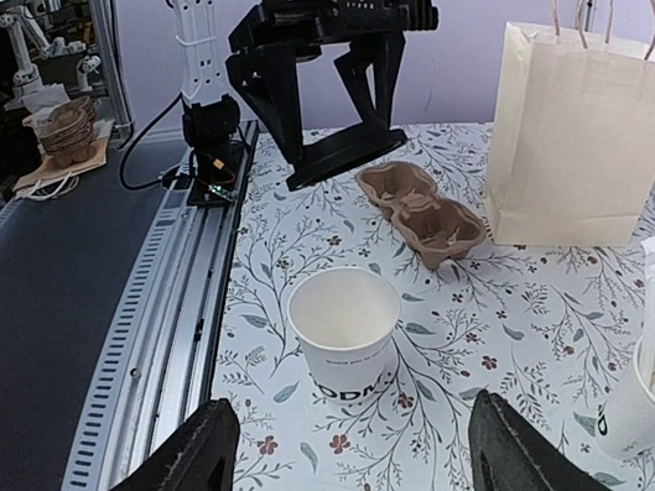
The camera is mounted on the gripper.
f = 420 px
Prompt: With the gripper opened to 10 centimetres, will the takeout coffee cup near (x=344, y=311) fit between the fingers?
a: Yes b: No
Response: a

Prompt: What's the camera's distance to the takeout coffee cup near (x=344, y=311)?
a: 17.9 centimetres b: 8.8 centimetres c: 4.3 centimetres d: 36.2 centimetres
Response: d

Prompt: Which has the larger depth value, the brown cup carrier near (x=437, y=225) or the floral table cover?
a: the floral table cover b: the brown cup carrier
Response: b

